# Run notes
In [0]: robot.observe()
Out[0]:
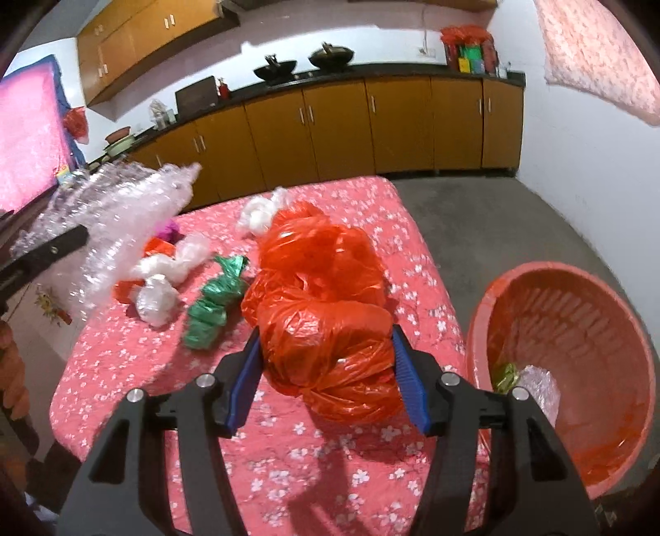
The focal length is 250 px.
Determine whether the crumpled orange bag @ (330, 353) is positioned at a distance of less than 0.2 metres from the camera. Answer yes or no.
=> yes
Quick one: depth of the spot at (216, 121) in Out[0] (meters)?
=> around 1.326 metres
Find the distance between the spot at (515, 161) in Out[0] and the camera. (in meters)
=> around 1.386 metres
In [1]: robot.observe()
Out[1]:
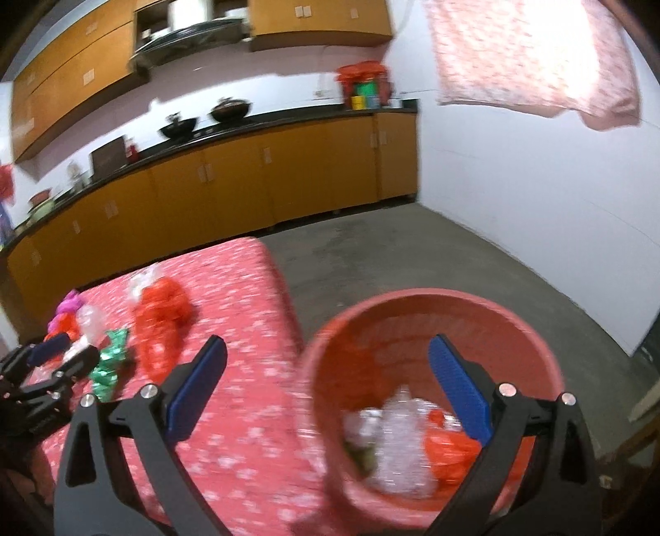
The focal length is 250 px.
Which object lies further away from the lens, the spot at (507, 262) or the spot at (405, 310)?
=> the spot at (507, 262)
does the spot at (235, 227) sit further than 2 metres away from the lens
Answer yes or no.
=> no
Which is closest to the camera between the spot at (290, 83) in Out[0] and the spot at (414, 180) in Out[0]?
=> the spot at (290, 83) in Out[0]
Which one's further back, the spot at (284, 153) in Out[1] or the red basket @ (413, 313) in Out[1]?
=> the spot at (284, 153) in Out[1]
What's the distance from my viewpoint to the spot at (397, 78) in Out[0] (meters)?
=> around 1.143 metres
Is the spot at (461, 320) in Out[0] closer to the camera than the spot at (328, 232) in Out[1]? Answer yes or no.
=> yes
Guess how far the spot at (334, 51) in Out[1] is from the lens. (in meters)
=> around 1.589 metres
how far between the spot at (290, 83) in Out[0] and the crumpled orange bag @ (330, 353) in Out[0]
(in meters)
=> around 1.597 metres
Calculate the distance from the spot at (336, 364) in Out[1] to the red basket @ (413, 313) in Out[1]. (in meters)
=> around 0.124 metres
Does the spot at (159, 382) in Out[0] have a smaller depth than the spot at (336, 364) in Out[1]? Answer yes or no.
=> yes
